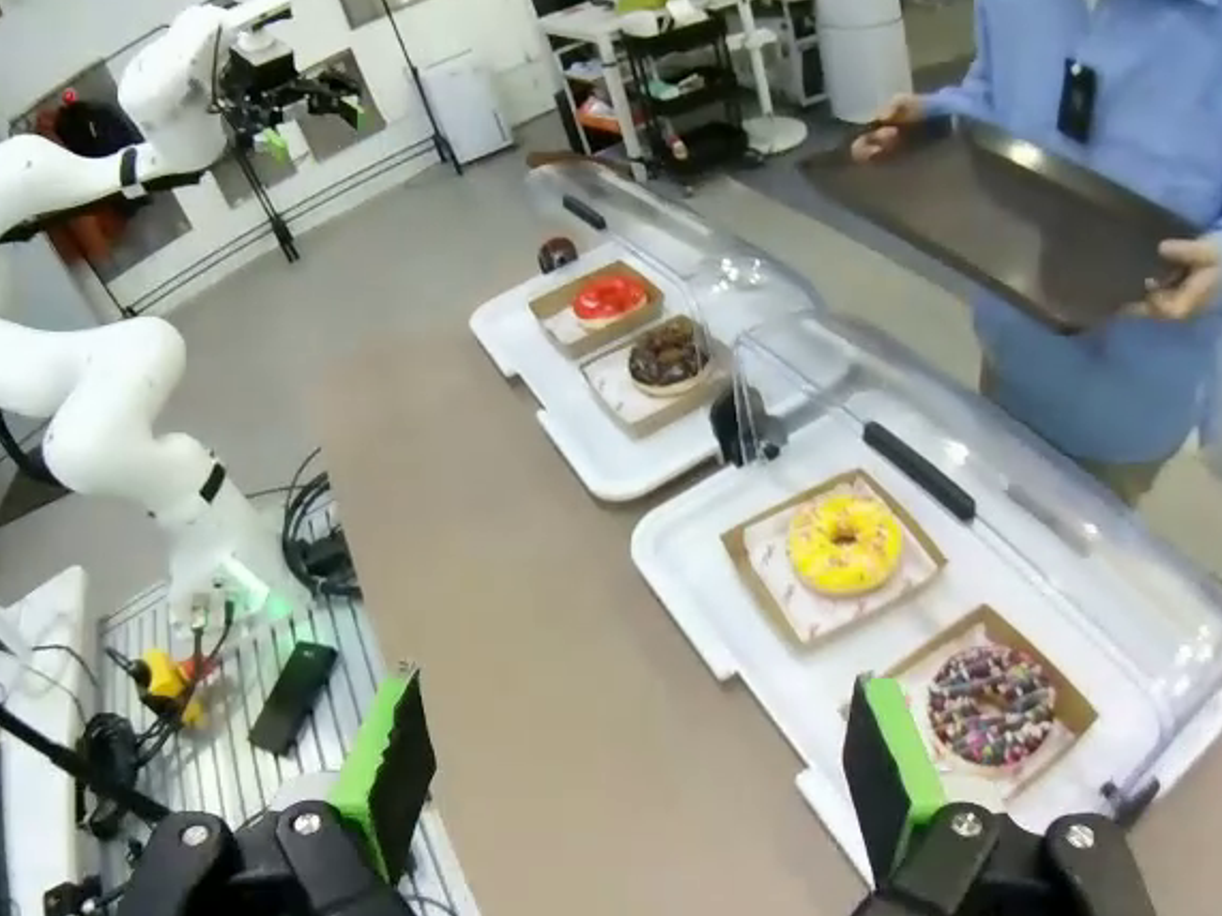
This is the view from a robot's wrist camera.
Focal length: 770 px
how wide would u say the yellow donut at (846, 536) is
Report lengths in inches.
approx. 3.6 inches
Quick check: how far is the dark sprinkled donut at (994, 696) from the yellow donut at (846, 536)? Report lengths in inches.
approx. 7.7 inches
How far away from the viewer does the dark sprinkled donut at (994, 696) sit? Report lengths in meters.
approx. 0.459 meters
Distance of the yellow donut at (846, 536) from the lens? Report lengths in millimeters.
approx. 615 millimeters
